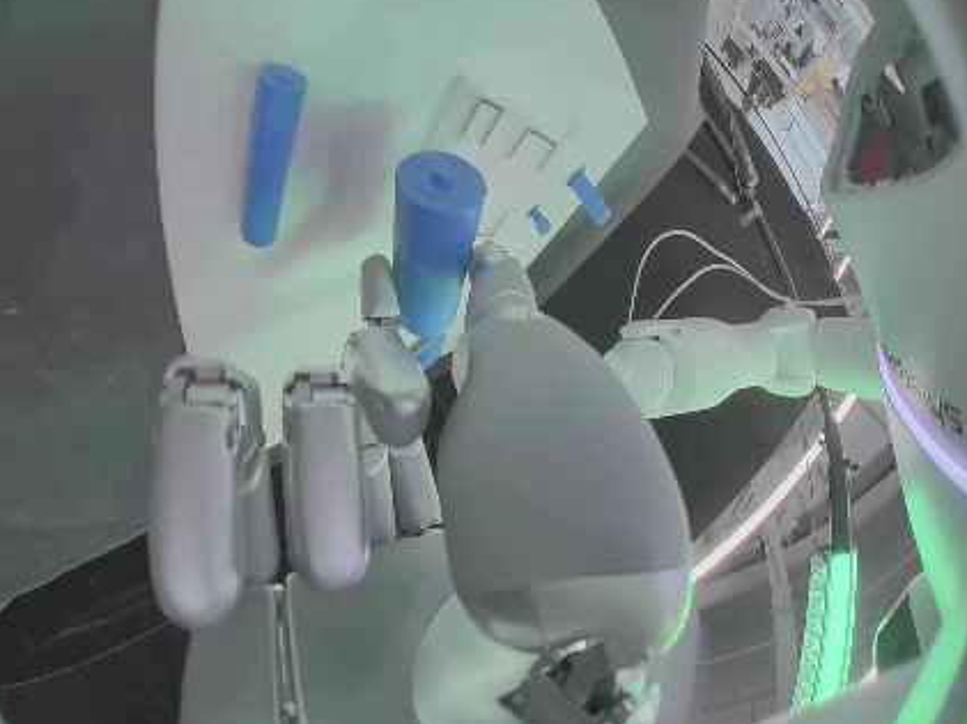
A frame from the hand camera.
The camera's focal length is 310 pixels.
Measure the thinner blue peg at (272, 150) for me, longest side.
0.050 m.
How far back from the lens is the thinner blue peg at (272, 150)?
0.074 m.
